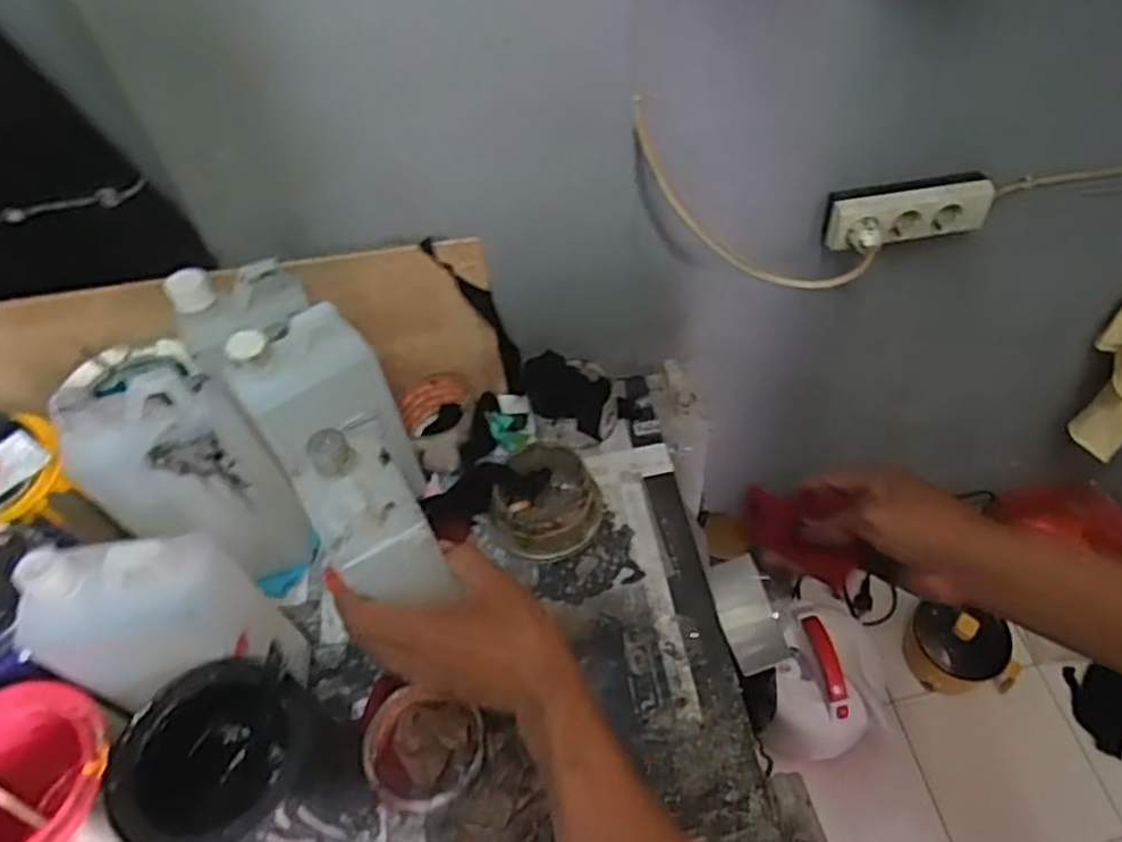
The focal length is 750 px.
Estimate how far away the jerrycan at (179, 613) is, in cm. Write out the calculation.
Endpoints: (19, 651), (296, 626)
True span ~ 17.7 cm
Span in the image = sqrt((296 - 19)**2 + (651 - 626)**2) = 278 px
Distance = focal length * true span / span in the image = 750 * 17.7 / 278 = 47.8 cm
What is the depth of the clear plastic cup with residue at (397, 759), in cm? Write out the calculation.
Endpoints: (397, 678), (397, 811)
True span ~ 9.5 cm
Span in the image = 811 - 678 = 133 px
Distance = focal length * true span / span in the image = 750 * 9.5 / 133 = 53.6 cm
